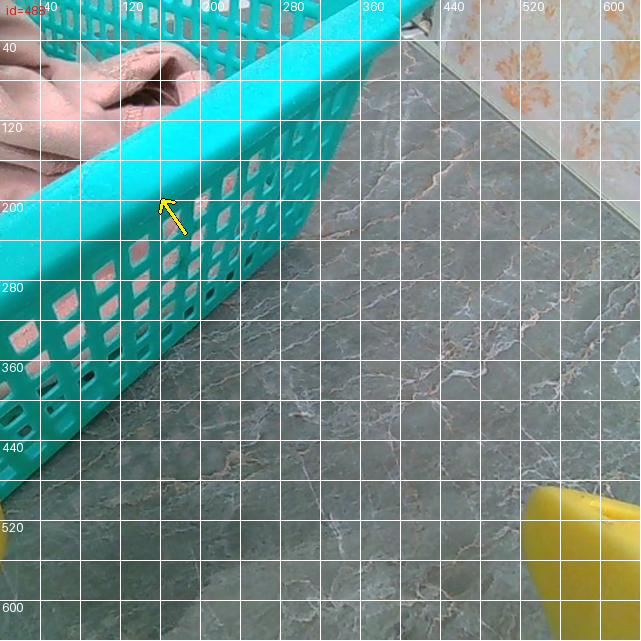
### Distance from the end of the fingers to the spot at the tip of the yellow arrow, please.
5.8cm.

